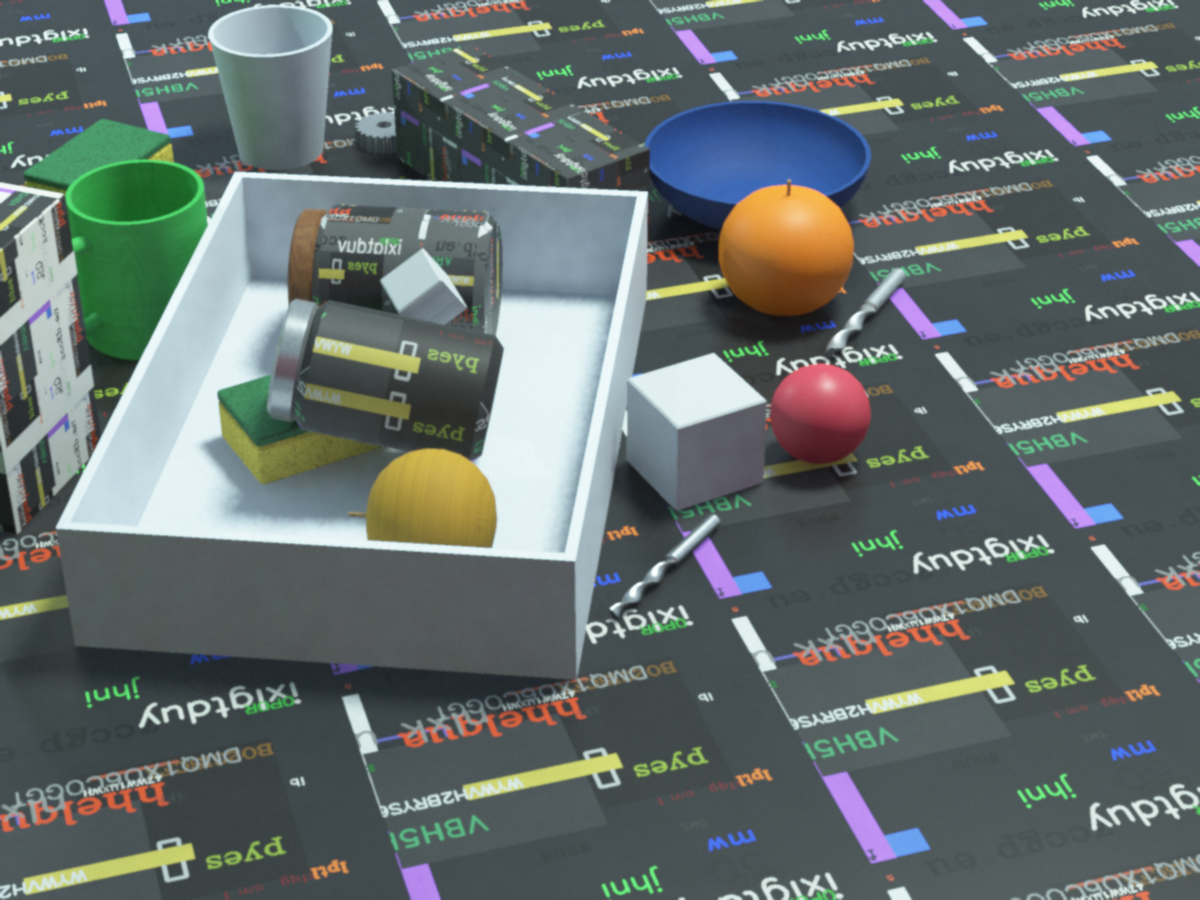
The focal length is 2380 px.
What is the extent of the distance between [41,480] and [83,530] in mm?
147

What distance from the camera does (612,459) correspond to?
133.4 cm

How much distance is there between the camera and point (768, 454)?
1366 millimetres

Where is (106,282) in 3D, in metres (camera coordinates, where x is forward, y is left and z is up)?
(1.425, 0.296, 0.100)

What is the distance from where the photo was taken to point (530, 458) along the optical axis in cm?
135.9

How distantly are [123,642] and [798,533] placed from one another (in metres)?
0.366

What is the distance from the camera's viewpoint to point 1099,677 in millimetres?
1201

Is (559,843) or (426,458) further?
(426,458)

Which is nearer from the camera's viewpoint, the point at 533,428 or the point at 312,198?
the point at 533,428

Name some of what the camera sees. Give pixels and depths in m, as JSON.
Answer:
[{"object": "block", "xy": [695, 431], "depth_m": 1.296}]

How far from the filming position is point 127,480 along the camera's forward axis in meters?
1.281

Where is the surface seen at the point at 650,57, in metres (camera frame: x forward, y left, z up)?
(1.806, -0.038, 0.298)

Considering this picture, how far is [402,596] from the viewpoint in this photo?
1.183 meters

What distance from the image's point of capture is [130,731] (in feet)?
3.838

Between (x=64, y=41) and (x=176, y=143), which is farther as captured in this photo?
(x=64, y=41)

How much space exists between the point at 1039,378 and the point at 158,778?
0.593m

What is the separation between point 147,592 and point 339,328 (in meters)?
0.184

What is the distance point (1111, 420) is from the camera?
4.572 feet
